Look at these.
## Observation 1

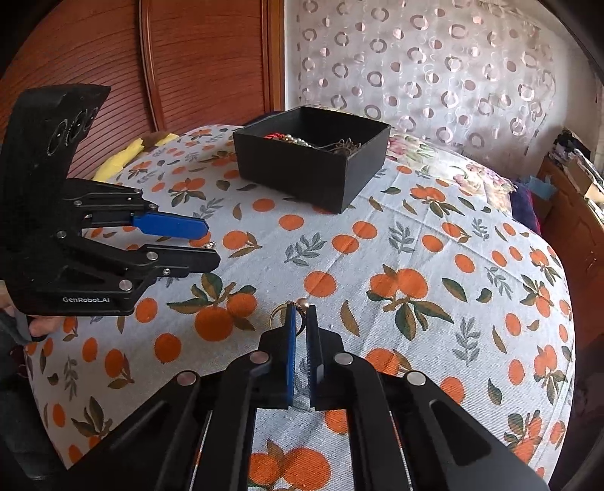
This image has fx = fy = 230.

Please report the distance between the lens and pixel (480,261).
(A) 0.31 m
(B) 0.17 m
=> B
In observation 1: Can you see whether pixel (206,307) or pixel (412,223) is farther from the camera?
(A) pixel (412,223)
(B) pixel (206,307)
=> A
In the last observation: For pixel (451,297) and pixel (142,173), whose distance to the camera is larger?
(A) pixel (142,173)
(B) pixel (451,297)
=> A
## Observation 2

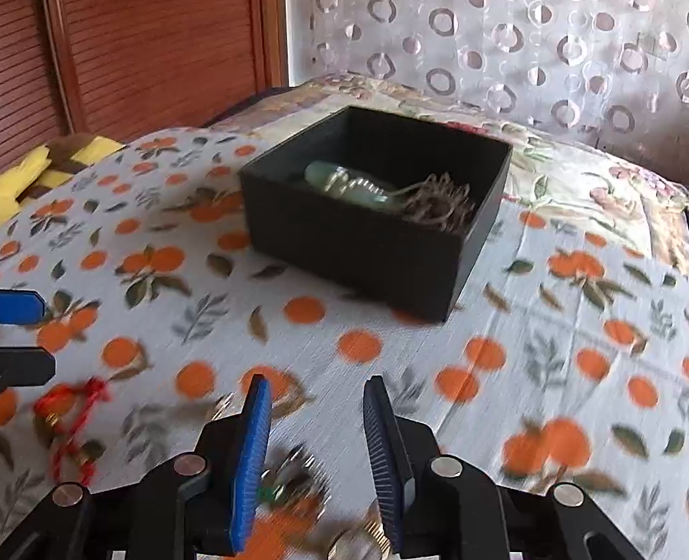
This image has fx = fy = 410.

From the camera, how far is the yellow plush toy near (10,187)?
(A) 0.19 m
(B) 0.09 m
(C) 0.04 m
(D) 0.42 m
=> D
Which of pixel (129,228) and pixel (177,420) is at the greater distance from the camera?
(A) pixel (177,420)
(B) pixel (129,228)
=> B
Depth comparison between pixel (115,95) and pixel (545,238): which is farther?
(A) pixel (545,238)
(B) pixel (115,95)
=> B
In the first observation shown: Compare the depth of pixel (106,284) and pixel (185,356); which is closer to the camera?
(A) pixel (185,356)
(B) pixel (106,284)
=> B
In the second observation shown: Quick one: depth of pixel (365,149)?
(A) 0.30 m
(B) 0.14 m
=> A
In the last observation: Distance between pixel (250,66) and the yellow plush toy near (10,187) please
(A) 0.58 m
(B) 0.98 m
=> B
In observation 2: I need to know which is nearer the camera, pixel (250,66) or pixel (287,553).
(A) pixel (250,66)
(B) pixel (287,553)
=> B
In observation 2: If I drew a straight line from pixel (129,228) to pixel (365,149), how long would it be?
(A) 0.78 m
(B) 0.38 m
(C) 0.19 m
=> C
